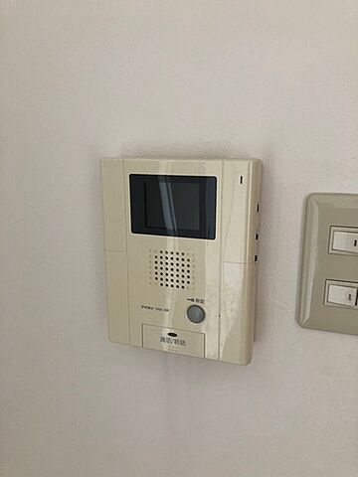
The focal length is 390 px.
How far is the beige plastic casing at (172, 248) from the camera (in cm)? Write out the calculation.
Edge pixels: (183, 158), (183, 355)
Real size ≈ 18.0 cm
Size in the image = 355 - 158 = 197 px
Distance from the camera = focal length × real size / size in the image = 390 × 18.0 / 197 = 35.6 cm
